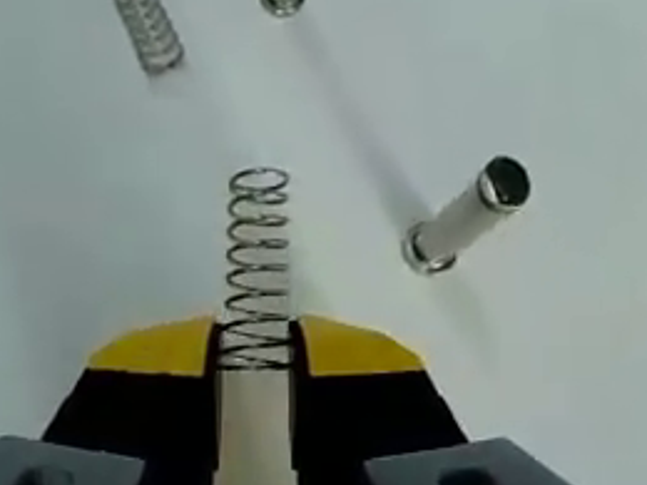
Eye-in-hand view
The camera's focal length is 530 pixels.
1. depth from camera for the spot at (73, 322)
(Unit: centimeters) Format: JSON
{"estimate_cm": 14.7}
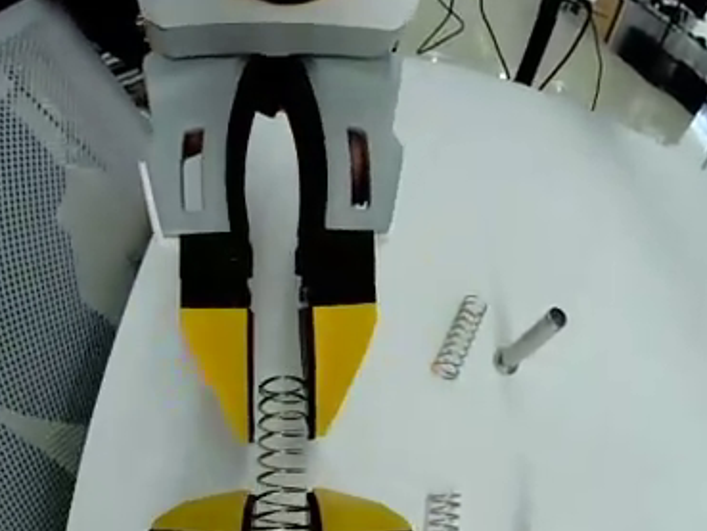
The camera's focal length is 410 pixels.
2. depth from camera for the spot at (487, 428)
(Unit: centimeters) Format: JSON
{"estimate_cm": 20.3}
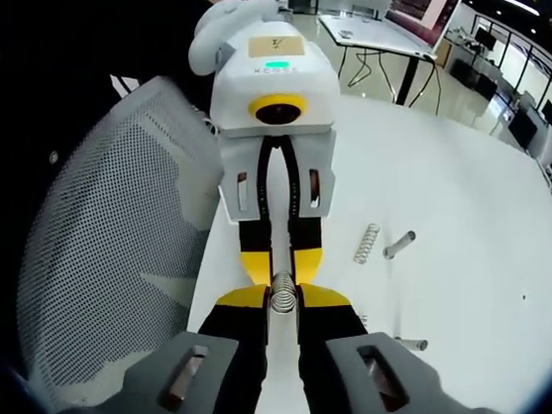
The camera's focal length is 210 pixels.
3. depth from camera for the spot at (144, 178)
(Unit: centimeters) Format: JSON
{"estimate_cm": 19.9}
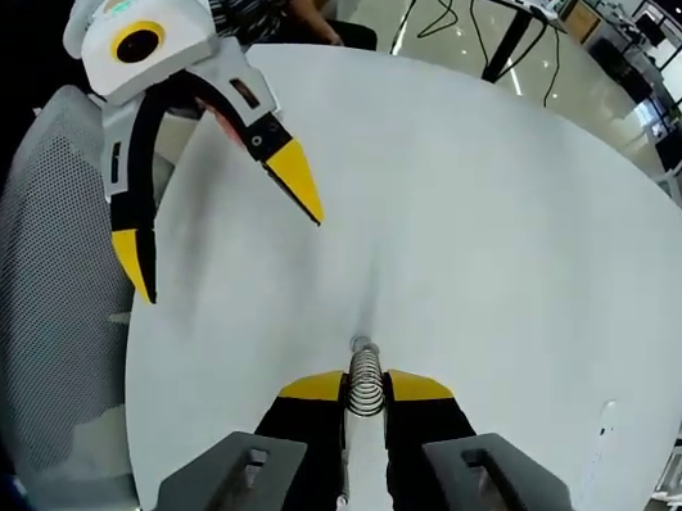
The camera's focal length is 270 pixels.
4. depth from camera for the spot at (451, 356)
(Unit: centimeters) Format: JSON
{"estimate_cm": 20.7}
